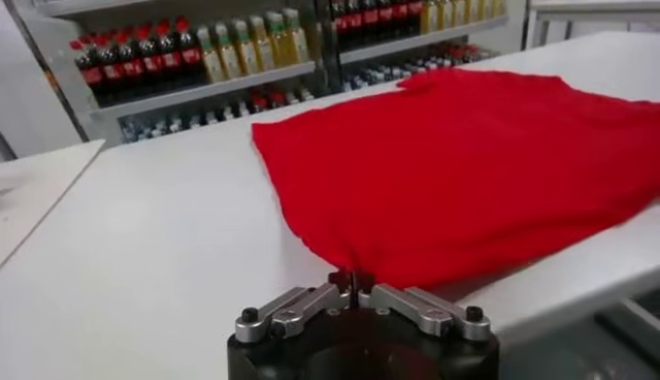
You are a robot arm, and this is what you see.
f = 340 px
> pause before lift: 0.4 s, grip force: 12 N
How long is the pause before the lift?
The pause before the lift is 0.4 s.
> The red shirt at (464, 166) is how far from pixel (145, 195)?
around 40.6 centimetres
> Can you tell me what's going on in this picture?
A gripper is at the edge of a piece of red cloth lying on a white table, with shelves of bottled drinks behind it.
> I need to know if pixel (145, 195) is closer than 20 centimetres to the camera. Return a boolean.
false
> In this picture, how far from the camera is pixel (222, 148)?
around 55.9 centimetres
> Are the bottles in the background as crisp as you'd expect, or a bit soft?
A bit soft and blurry.
> Verify: pixel (48, 363) has smaller depth from the camera than the red shirt at (464, 166). Return a boolean.
true
